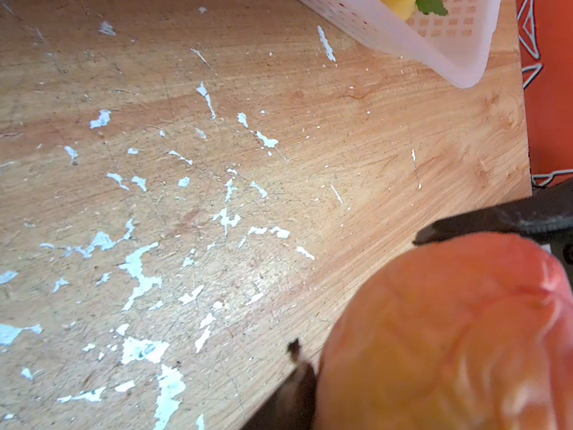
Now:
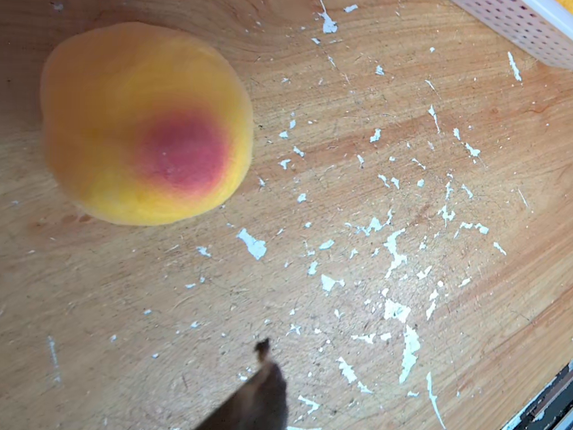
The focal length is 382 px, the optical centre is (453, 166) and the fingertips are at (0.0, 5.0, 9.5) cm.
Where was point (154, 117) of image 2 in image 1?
out of view
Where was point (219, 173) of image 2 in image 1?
out of view
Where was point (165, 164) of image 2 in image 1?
out of view
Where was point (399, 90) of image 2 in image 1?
[144, 59]
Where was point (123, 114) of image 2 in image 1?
out of view
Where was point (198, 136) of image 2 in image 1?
out of view
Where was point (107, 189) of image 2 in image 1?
out of view
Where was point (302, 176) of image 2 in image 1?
out of view
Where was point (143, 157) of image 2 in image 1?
out of view
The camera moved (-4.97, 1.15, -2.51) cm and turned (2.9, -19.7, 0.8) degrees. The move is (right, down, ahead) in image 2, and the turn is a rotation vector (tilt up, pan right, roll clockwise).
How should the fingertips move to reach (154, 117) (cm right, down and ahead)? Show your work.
Same point in image 1: out of view, so can't triangulate
Depth by eye ≈ 14.1 cm
Right of the camera = (x - centre x) · depth / focal length = (154 - 453) · 14.1 / 382 = -11.0 cm
Down from the camera = (y - centre y) · depth / focal length = (117 - 166) · 14.1 / 382 = -1.8 cm
From the fingertips = (right, down, depth) - fingertips = (-11.0, -1.8, 14.1) - (0.0, 5.0, 9.5) = (-11.0, -6.8, 4.6) cm
Would closing now pinch that exact spot? no
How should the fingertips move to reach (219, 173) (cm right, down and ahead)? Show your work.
Same point in image 1: out of view, so can't triangulate
Depth by eye ≈ 16.3 cm
Right of the camera = (x - centre x) · depth / focal length = (219 - 453) · 16.3 / 382 = -10.0 cm
Down from the camera = (y - centre y) · depth / focal length = (173 - 166) · 16.3 / 382 = 0.3 cm
From the fingertips = (right, down, depth) - fingertips = (-10.0, 0.3, 16.3) - (0.0, 5.0, 9.5) = (-10.0, -4.7, 6.8) cm
Would closing now pinch that exact spot? no
